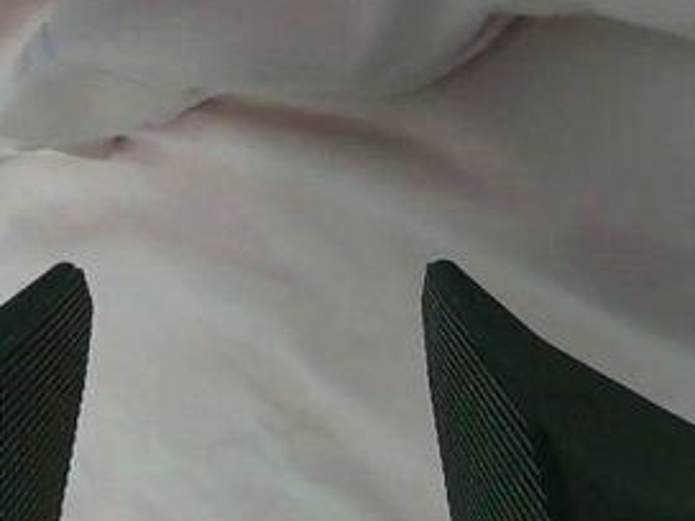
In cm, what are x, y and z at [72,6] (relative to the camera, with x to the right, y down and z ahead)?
(-6.3, -5.8, 22.4)

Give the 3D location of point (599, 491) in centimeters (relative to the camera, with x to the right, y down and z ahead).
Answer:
(1.7, 1.6, 7.1)

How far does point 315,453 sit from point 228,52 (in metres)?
0.094

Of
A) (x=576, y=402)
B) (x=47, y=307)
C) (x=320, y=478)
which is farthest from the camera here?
(x=320, y=478)

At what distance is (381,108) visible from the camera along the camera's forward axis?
0.644 ft

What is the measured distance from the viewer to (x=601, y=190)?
173 mm

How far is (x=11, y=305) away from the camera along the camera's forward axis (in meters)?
0.127

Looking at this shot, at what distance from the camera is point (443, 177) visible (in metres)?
0.192

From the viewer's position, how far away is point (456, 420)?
0.415 ft

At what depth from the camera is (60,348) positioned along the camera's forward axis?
130 mm

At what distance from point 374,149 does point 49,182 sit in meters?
0.114

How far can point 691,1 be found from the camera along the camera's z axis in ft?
0.493

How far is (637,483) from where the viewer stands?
0.073 meters

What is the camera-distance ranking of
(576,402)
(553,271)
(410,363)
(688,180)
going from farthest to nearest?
(410,363), (553,271), (688,180), (576,402)

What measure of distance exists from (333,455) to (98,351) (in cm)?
8.4

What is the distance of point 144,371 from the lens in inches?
10.62

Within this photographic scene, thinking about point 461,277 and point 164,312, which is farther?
point 164,312

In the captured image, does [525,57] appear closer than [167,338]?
Yes

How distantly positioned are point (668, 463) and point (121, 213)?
0.648 ft

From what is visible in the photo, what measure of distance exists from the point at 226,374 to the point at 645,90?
0.421 ft

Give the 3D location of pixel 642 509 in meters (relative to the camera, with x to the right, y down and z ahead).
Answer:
(0.018, 0.015, 0.064)

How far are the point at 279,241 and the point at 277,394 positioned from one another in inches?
1.51

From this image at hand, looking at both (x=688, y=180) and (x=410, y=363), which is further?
(x=410, y=363)
